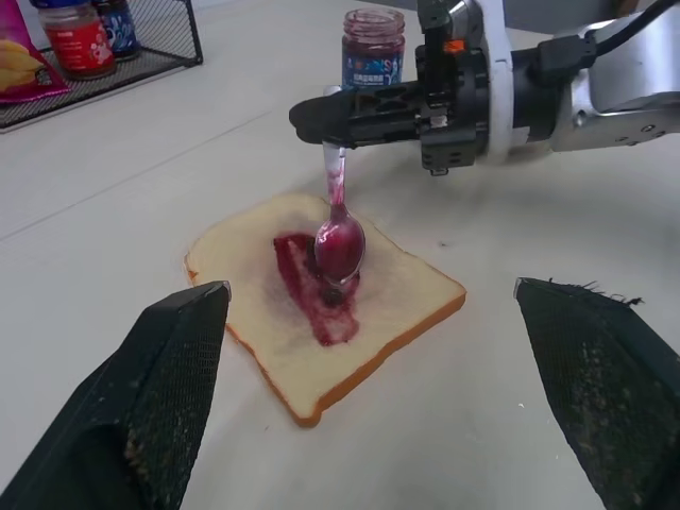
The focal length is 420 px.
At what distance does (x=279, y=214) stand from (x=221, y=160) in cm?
10.1

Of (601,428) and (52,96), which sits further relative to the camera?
(52,96)

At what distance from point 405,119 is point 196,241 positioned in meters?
0.146

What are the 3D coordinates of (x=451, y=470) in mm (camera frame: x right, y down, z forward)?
(43, 81, 162)

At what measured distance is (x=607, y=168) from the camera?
12.60 inches

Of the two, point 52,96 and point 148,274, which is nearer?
point 148,274

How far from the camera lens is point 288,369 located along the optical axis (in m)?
0.186

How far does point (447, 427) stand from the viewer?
0.175 m

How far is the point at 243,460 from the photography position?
16.7cm

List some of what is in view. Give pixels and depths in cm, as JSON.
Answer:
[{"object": "small silver spoon", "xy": [341, 241], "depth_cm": 19.7}, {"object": "dark red jam", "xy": [306, 285], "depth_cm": 21.7}]

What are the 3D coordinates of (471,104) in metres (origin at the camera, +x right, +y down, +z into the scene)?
(0.064, -0.077, 0.204)

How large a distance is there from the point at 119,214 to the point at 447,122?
0.724 feet

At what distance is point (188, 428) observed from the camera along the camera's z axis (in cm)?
7.7

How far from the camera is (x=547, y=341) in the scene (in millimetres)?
89

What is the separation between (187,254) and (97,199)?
10.6 centimetres

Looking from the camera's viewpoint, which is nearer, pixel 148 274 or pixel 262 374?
pixel 262 374

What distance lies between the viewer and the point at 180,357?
7.3 centimetres

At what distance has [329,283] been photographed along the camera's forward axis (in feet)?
0.704
